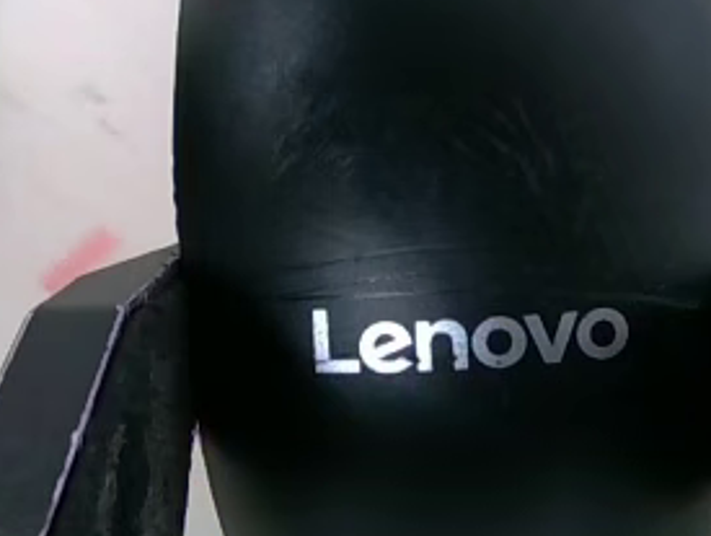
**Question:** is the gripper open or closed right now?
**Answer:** Can't tell from this view, since only one possible finger is visible at the left edge.

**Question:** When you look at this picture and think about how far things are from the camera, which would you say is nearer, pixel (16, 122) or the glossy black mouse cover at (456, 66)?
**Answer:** the glossy black mouse cover at (456, 66)

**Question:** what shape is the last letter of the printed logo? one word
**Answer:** Round

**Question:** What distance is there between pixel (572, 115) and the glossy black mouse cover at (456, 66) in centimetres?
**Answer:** 1.1 cm

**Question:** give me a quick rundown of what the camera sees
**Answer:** A dark, curved object with a silver Lenovo logo fills most of the frame, very close to the camera. At lower left there's an angular black part, possibly a gripper finger. Behind it is a pale surface with a reddish smear.

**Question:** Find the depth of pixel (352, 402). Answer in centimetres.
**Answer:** 8.3 cm

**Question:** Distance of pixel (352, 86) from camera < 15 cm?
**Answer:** yes

